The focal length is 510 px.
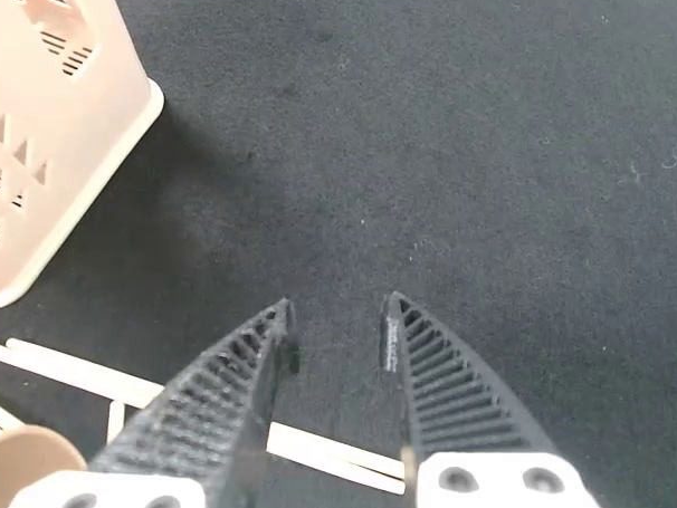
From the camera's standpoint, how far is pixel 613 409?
208 mm

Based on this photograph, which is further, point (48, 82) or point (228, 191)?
point (228, 191)

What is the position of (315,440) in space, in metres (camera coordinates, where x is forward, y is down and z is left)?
(0.203, 0.074, 0.009)

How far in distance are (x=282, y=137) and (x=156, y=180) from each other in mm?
66

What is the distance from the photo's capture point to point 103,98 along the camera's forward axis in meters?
0.222

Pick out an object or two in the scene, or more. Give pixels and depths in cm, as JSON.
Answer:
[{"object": "table", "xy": [487, 123], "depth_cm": 26.2}]

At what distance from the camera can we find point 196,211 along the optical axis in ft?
0.801

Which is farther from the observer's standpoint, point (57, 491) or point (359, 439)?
point (359, 439)

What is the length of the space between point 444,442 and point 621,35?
0.936 ft

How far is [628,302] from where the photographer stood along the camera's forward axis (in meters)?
0.225

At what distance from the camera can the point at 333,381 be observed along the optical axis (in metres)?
0.212

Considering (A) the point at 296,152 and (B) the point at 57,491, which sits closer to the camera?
(B) the point at 57,491

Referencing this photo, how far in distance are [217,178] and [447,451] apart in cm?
19.5

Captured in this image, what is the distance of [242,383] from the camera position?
0.102 meters

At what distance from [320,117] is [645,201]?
0.538ft

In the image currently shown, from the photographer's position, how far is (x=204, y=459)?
0.084 metres

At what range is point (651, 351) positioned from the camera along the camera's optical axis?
217 mm

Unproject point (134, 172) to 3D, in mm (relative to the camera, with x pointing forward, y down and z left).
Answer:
(253, -41, 102)
